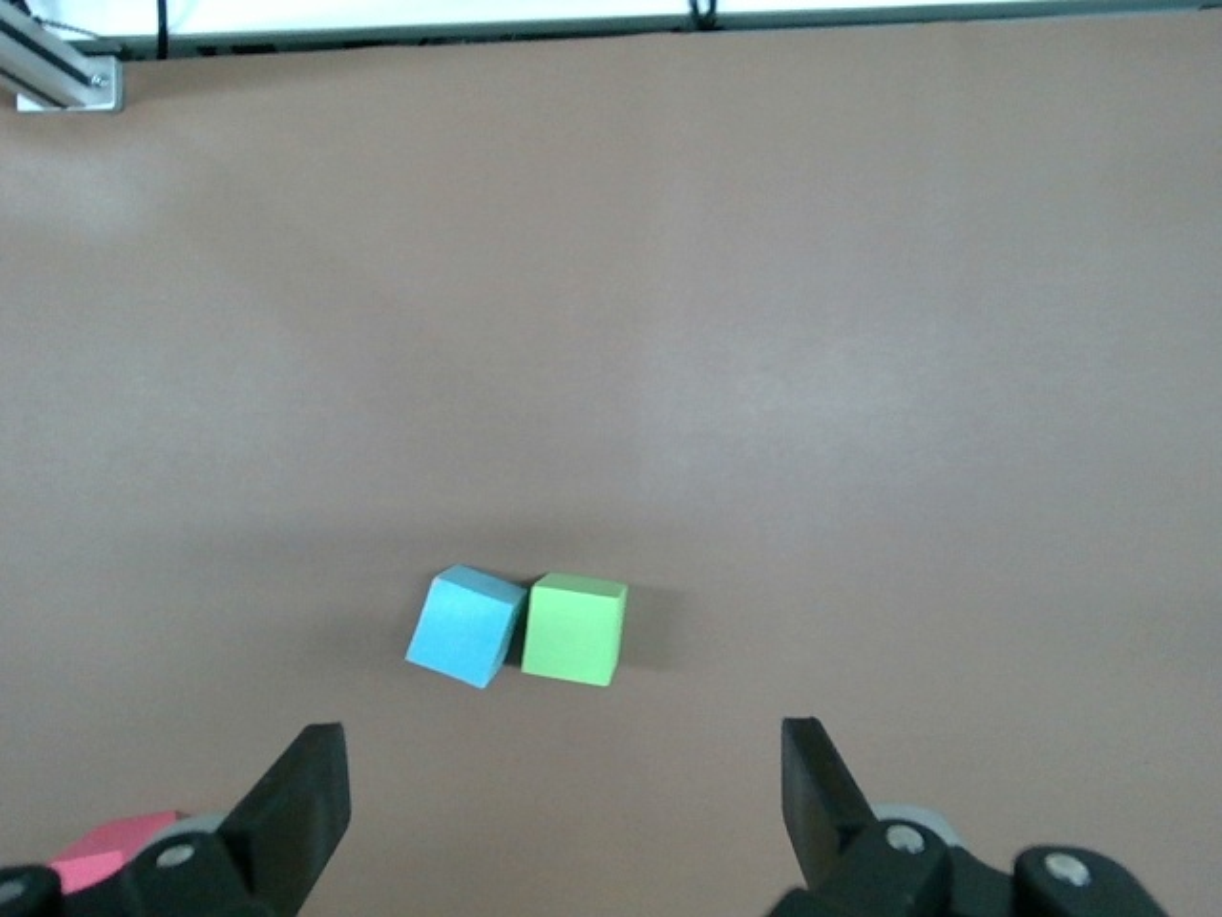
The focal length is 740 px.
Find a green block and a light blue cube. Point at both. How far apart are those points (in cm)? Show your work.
Green block: pixel (575, 619), depth ≈ 49.6 cm
Light blue cube: pixel (464, 631), depth ≈ 50.2 cm
Gap across the image ≈ 7.6 cm
Depth gap = 50.2 - 49.6 = 0.6 cm
Total distance = √(gap across the image² + depth gap²) = √(7.6² + 0.6²) = 7.6 cm
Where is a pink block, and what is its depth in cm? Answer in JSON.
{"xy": [100, 854], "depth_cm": 51.8}
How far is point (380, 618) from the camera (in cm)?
56.6
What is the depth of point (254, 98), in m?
0.57
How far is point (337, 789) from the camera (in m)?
0.14
